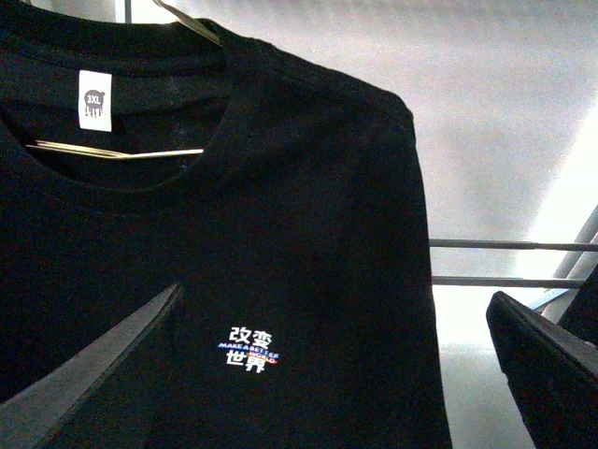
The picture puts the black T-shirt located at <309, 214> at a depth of 255 millimeters.
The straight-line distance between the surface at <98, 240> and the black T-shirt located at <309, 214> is 144 millimeters.
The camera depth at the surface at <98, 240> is 251 millimeters.
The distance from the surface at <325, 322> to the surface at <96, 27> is 247 millimeters.
